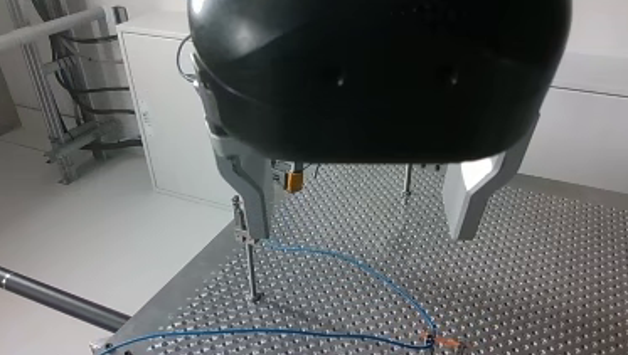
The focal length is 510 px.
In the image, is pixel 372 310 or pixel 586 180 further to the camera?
pixel 586 180

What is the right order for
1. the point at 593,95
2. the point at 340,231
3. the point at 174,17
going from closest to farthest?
the point at 340,231, the point at 593,95, the point at 174,17

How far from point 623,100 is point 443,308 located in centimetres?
90.4

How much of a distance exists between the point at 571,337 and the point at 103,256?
5.419 ft

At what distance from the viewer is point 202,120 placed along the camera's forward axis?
1933mm

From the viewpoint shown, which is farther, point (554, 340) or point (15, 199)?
point (15, 199)

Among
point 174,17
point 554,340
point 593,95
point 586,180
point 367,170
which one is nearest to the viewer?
point 554,340

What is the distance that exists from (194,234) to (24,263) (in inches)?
23.65

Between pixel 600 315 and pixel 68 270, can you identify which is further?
pixel 68 270

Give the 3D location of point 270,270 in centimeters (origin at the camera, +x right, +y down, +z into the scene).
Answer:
(-6.7, 14.2, 77.9)

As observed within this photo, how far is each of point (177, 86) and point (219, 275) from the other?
1.279m

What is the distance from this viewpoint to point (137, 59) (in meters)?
1.919

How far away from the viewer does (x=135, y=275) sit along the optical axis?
1793 millimetres

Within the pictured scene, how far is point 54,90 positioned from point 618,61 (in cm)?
217.9

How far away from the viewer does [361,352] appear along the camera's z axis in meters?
0.640

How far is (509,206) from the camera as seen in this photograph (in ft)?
3.015

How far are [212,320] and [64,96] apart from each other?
79.12 inches

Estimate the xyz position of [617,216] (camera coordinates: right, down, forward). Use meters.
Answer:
(0.526, 0.067, 0.881)

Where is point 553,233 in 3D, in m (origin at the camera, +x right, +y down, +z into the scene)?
(0.398, 0.093, 0.845)

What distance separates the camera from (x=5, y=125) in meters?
2.726

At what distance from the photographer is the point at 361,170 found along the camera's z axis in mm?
1036

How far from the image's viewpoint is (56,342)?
5.154 feet

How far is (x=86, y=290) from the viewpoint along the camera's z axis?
1.734 m
